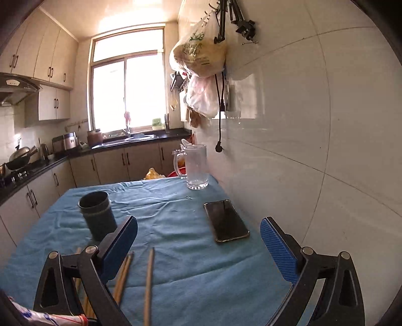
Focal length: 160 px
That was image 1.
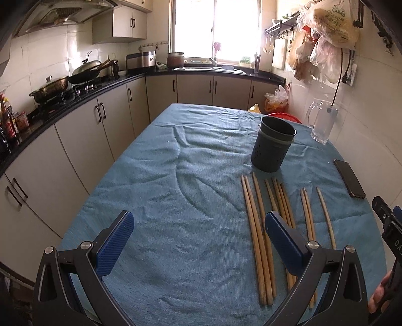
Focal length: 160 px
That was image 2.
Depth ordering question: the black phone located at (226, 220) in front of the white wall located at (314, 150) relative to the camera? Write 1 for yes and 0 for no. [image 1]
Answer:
0
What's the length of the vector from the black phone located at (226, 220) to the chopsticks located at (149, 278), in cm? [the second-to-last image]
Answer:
22.6 cm.
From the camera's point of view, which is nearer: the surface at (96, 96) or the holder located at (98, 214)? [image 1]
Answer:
The holder located at (98, 214).
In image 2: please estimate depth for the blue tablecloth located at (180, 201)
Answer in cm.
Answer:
25.7 cm.
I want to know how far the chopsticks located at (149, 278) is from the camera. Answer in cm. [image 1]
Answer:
21.7 cm.
